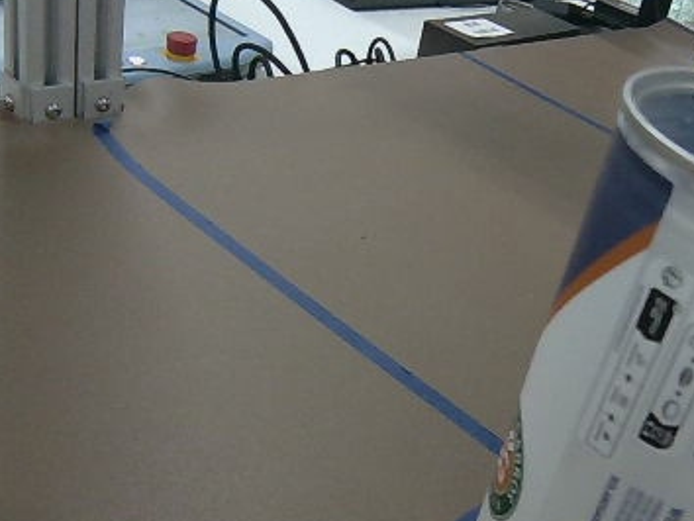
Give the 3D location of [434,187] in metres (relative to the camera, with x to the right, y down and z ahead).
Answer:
(0.058, -0.049, 0.609)

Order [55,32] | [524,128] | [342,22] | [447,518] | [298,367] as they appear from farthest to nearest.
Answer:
[342,22]
[524,128]
[55,32]
[298,367]
[447,518]

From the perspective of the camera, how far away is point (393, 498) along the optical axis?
364mm

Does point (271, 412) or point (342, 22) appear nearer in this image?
point (271, 412)

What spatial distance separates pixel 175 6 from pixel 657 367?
0.968m

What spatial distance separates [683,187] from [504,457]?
9.1 centimetres

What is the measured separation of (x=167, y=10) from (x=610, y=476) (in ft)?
3.094

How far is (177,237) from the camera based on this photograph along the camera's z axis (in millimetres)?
505

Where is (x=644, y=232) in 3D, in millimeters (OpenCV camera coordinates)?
(55, -5, 164)

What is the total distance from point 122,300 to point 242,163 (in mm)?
168

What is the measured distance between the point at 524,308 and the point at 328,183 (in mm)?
160

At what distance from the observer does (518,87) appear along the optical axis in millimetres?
813

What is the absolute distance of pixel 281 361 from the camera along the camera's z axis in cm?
42.9

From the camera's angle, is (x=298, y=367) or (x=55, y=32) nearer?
(x=298, y=367)

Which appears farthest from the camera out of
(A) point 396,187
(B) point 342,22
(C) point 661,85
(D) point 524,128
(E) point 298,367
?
(B) point 342,22

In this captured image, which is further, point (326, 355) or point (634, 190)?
point (326, 355)

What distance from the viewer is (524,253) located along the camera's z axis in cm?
55.5

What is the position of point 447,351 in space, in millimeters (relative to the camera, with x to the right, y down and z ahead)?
(51, 46, 454)

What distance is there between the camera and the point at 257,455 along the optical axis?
375mm

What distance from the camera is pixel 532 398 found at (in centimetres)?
20.4

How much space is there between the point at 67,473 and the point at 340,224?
0.788 feet

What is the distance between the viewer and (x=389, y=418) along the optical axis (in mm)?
405

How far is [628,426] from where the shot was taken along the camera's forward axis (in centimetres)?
17.4
